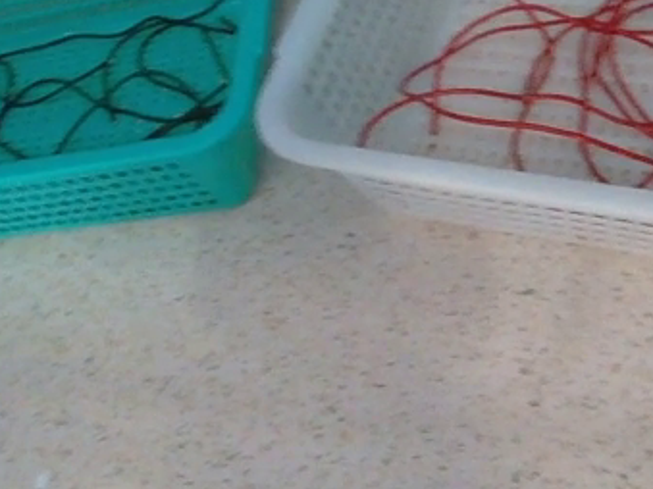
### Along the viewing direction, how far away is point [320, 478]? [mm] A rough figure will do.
381 mm.

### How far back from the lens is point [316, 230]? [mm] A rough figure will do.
456 mm.

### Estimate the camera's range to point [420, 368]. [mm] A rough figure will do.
396 mm.

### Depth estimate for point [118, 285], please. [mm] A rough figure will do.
475 mm.

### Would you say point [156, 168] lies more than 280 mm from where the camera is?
Yes.

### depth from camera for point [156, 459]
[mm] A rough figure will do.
409 mm.

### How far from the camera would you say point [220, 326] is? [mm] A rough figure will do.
441 mm.

